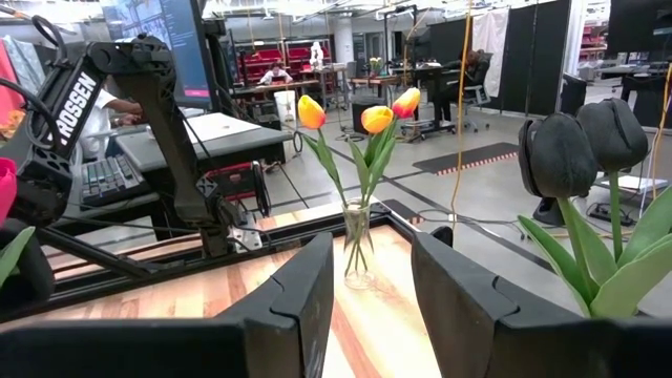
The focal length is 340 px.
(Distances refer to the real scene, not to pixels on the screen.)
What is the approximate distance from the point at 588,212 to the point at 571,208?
9.396 ft

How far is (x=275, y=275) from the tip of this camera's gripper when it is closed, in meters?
0.043

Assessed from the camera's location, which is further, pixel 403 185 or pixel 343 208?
pixel 403 185

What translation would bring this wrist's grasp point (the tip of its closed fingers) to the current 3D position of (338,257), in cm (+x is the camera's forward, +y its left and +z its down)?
(55.5, 1.5, 11.3)

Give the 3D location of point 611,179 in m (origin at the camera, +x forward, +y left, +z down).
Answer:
(0.211, -0.170, -0.007)

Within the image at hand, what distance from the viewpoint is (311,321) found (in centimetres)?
6.8

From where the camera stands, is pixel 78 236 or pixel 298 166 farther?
pixel 298 166

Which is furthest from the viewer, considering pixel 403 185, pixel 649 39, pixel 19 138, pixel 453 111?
pixel 453 111

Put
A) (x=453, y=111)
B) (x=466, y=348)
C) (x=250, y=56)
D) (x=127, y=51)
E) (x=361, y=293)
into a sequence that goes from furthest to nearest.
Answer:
(x=453, y=111)
(x=250, y=56)
(x=361, y=293)
(x=127, y=51)
(x=466, y=348)

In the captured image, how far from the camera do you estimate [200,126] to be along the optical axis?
4.156 ft

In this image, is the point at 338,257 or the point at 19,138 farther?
the point at 338,257

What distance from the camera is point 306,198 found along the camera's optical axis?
3148 mm

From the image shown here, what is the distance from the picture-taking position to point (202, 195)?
1.947ft

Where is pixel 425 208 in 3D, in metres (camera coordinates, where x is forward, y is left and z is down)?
(2.837, -0.709, 0.150)

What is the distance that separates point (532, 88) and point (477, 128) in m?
1.080

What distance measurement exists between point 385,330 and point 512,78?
6012mm

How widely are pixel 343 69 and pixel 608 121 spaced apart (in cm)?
545.6

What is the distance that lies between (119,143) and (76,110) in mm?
961

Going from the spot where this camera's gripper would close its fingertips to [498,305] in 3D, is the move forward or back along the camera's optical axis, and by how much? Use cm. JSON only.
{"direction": "back", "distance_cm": 4.7}

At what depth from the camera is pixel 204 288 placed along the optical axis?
1.980ft

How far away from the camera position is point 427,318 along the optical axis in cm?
9.0

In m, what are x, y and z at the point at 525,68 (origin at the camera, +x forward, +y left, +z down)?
(5.254, -2.881, -1.899)

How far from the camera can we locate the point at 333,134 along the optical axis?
540.6 cm

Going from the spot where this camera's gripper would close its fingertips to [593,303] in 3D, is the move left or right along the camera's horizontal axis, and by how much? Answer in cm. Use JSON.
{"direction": "right", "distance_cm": 13.4}

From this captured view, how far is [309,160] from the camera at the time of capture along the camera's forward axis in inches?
173.11

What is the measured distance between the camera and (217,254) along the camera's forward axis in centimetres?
66.8

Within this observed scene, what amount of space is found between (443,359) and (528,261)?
2.284 m
